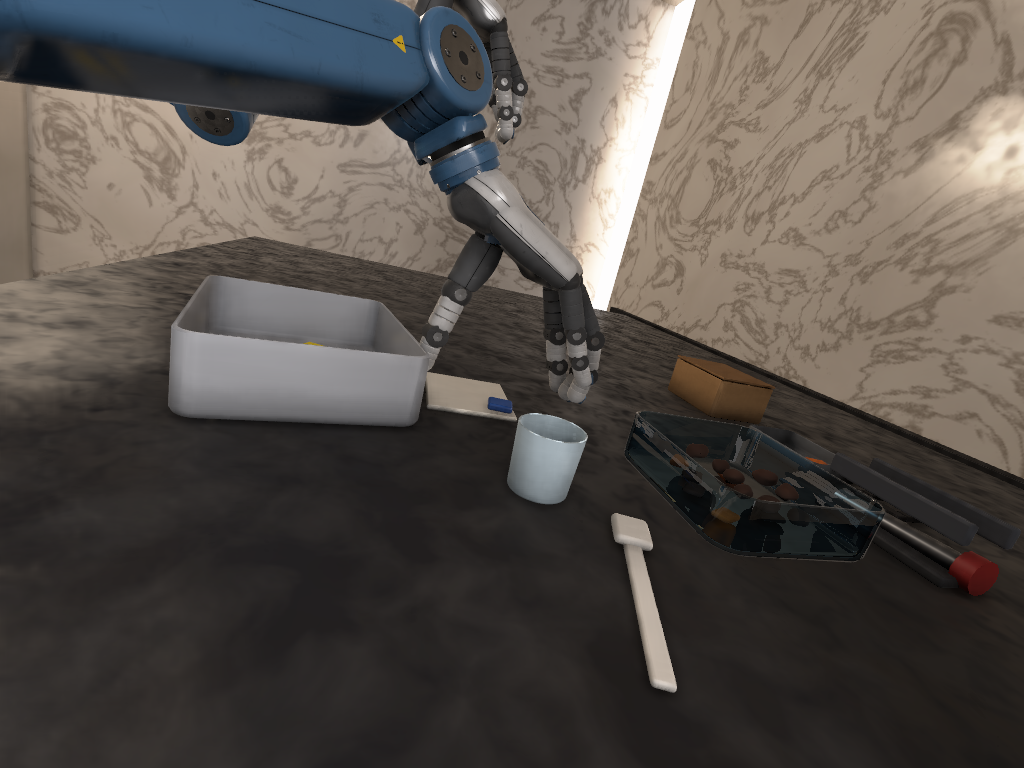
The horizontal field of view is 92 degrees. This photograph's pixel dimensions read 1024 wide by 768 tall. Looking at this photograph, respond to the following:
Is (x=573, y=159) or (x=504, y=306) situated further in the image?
(x=573, y=159)

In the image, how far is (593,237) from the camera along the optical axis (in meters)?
2.920

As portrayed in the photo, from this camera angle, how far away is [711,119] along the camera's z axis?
6.670ft

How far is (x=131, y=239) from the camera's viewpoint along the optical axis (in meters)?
2.391

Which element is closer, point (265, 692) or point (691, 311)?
point (265, 692)

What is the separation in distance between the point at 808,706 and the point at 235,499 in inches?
13.17

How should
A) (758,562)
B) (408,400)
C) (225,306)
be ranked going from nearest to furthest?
(758,562) → (408,400) → (225,306)

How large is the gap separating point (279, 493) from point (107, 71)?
24.5 cm

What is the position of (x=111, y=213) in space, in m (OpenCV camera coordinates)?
(-1.901, -0.809, 2.339)

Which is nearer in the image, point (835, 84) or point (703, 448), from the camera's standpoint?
point (703, 448)

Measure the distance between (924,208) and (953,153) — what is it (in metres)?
0.123

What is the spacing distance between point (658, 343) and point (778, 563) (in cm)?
114.4

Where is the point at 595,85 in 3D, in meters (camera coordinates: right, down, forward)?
(0.450, -1.607, 2.653)

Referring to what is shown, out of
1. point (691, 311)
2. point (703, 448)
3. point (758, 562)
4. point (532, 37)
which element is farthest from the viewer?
point (532, 37)

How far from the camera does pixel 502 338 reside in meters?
0.981

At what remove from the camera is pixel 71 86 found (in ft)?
0.846

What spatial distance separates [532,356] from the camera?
88.6 cm

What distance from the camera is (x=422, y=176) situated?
260.0 cm

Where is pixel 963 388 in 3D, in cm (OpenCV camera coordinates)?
(95.6, 1.0, 104.4)

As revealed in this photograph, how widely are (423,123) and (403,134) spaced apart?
26mm

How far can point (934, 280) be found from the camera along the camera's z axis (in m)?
1.129

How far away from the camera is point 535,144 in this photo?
2678mm

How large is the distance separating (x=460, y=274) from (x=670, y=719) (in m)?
0.395
